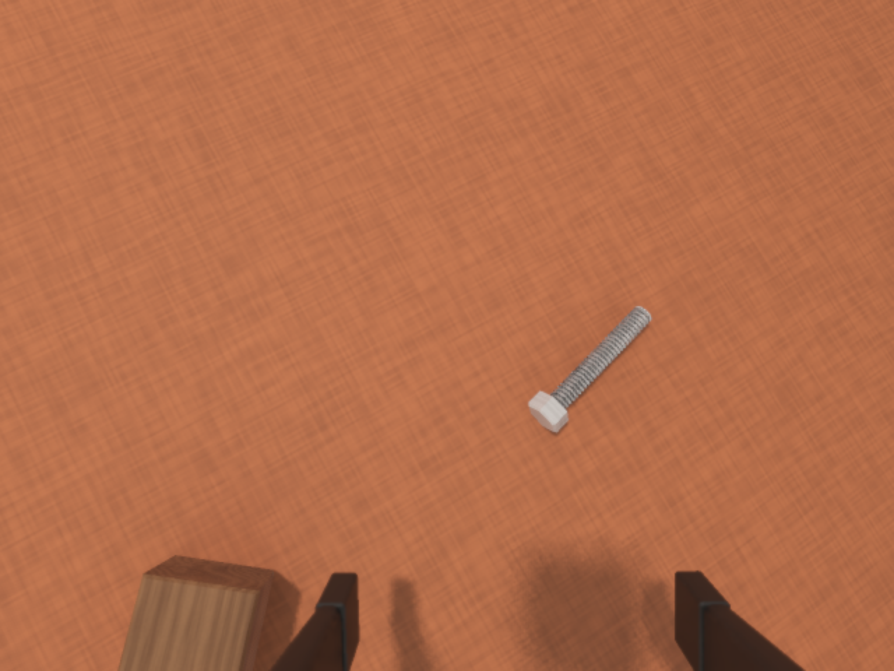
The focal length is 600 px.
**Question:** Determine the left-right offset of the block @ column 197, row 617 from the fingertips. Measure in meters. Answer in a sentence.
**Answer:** To be in line with the block @ column 197, row 617, the fingertips should slide 0.084 meters to the left.

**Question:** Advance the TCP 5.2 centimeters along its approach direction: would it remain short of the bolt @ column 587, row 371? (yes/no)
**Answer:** Yes

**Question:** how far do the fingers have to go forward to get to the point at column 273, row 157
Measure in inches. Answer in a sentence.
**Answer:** Looking down the gripper's axis, the fingertips are behind the point at column 273, row 157 by 3.2 inches.

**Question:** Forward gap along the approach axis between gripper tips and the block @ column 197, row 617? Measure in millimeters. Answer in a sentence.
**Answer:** In the pointing direction, the distance still to close between the jaws and the block @ column 197, row 617 is 15 millimeters.

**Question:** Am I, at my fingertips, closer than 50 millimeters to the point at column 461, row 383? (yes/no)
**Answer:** No

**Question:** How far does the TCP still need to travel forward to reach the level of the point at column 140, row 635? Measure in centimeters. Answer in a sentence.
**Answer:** For the fingertips to be even with the point at column 140, row 635, the arm must advance 1.1 centimeters.

